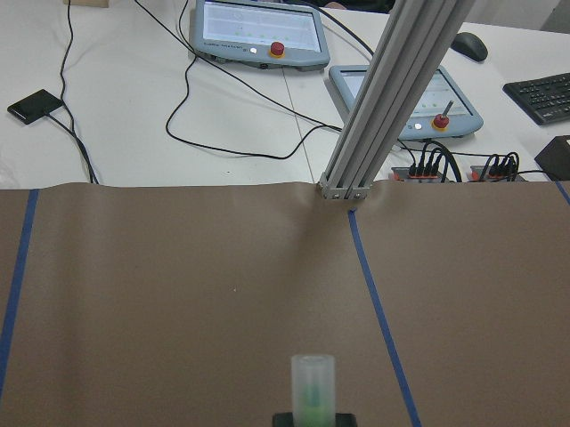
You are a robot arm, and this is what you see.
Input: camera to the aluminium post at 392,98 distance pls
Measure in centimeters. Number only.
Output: 44.4
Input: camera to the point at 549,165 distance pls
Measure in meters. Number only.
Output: 0.872
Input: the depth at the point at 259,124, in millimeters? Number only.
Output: 801
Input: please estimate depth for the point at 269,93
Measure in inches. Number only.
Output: 33.8
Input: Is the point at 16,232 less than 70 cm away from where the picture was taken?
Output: Yes
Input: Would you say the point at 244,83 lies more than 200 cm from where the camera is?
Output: No
